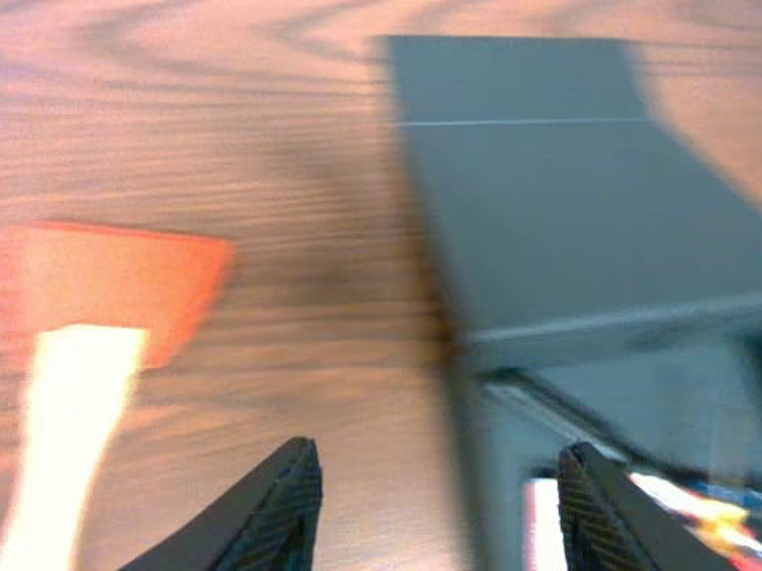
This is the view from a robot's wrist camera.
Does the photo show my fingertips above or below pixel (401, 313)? The fingertips appear below pixel (401, 313) in the photo.
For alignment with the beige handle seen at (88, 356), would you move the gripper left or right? From what I can see, left.
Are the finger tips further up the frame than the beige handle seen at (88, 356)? No.
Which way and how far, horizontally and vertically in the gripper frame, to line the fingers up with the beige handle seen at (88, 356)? The alignment correction needed for the beige handle seen at (88, 356) in the gripper's own frame is 176 mm to the left and 70 mm down.
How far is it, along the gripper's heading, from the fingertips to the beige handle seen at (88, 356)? The beige handle seen at (88, 356) is 141 mm ahead.
